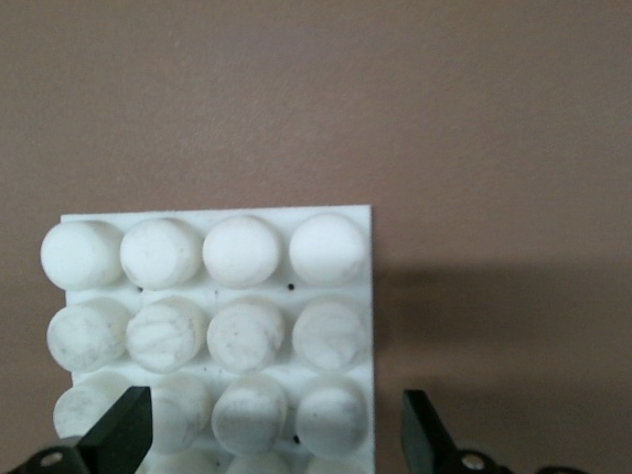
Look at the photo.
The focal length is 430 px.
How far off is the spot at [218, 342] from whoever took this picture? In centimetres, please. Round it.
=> 15 cm.
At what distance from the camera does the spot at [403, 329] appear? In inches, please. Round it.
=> 7 in.
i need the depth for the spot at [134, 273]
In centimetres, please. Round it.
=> 16 cm.
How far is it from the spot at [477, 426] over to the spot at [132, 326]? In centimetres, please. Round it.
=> 14 cm.
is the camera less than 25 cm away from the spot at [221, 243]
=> Yes.
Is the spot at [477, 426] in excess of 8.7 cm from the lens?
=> Yes.
